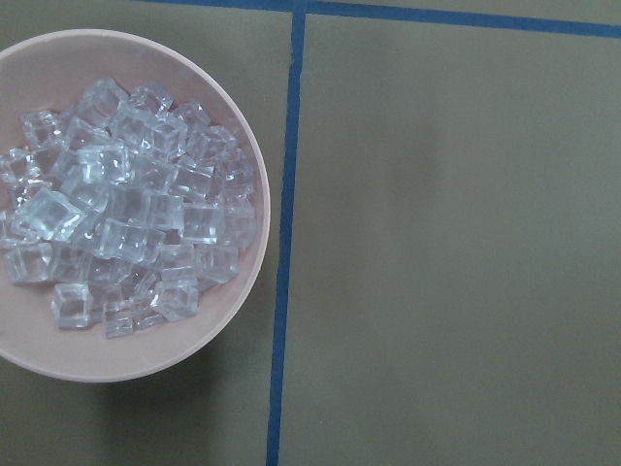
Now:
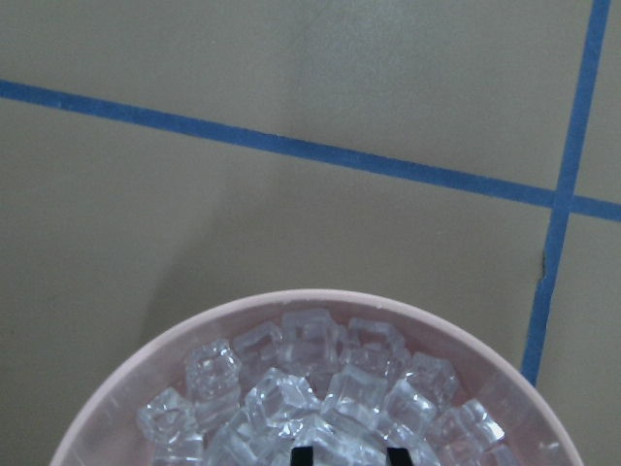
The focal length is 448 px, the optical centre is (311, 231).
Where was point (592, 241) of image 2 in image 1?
[324, 32]
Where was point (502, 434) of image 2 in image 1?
[236, 143]
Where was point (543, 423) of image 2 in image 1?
[221, 99]
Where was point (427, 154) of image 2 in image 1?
out of view
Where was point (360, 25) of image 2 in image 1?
out of view
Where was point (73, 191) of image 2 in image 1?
out of view
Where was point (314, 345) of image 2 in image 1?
[108, 105]
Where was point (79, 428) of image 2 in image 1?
out of view
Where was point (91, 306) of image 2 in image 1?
out of view
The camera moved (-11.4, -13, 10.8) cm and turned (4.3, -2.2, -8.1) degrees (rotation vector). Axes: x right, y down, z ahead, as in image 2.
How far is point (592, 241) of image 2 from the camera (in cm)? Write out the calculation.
Match in image 1: (324, 32)
Lens distortion: small
Without the rotation = (324, 32) rotated by (-4.3, 2.2, 8.1) degrees = (365, 75)
Parallax in x = 365 - 592 = -227 px
Pixels from centre = 365 - 311 = 54 px
Depth = (focal length * move right - pixels from centre * move ahead) / parallax = (448 * (-11.4) - 54 * 10.8) / (-227) = (-5107.2 - 583.2) / (-227) = -5690.4 / (-227) = 25.1 cm
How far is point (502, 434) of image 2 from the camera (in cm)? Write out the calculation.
Match in image 1: (236, 143)
Lens distortion: small
Without the rotation = (236, 143) rotated by (-4.3, 2.2, 8.1) degrees = (265, 169)
Parallax in y = 169 - 434 = -265 px
Pixels from centre = 169 - 231 = -62 px
Depth = (focal length * move down - pixels from centre * move ahead) / parallax = (448 * (-13) - (-62) * 10.8) / (-265) = (-5824 - (-669.6)) / (-265) = -5154.4 / (-265) = 19.5 cm
